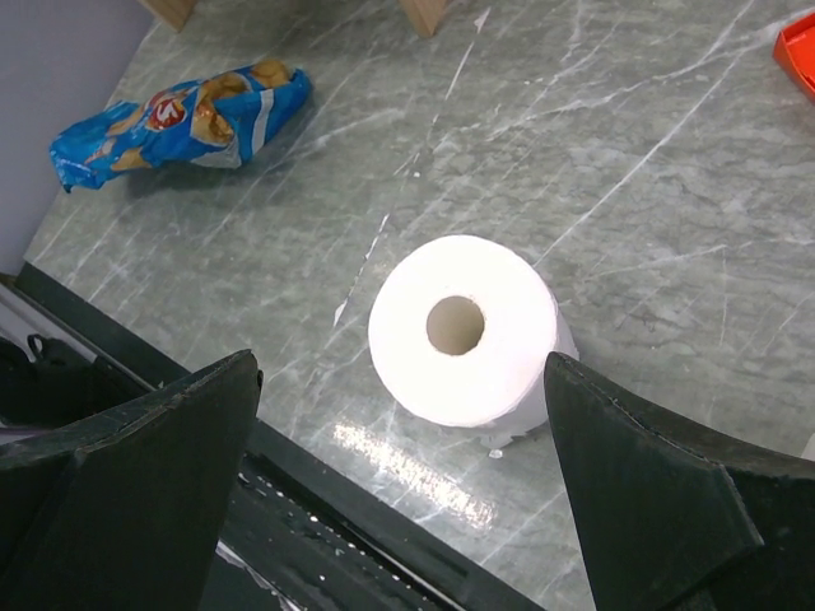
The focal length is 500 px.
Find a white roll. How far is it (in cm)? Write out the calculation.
Location: (465, 327)
Endpoints: (431, 421), (512, 252)
Apparent size = √((512 − 431)² + (421 − 252)²) = 187 px
Real size ≈ 10.3 cm
Depth = focal length × real size / apparent size = 500 × 10.3 / 187 = 27.5 cm
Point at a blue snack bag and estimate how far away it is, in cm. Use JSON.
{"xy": [213, 121], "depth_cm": 41.9}
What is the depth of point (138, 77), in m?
0.670
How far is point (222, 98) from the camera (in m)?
0.438
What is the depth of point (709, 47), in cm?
37.2
